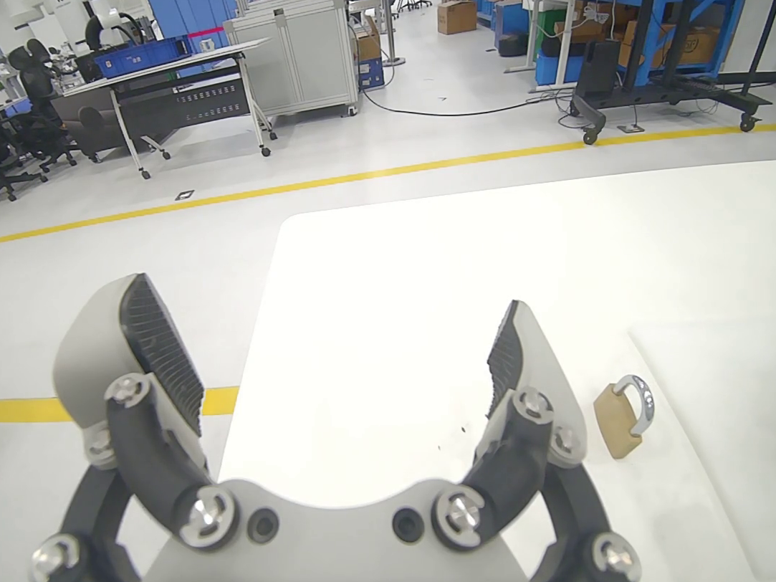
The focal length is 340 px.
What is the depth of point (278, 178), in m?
2.303
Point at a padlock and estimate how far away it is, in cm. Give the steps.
Position in the image: (617, 421)
Edges: (611, 383), (640, 443)
Size in pixels = sqrt((640 - 611)^2 + (443 - 383)^2) = 67 px
Real size: about 4.3 cm
Depth = focal length * real size / size in pixels = 340 * 4.3 / 67 = 21.8 cm
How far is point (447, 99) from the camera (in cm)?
282.4
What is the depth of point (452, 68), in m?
3.432
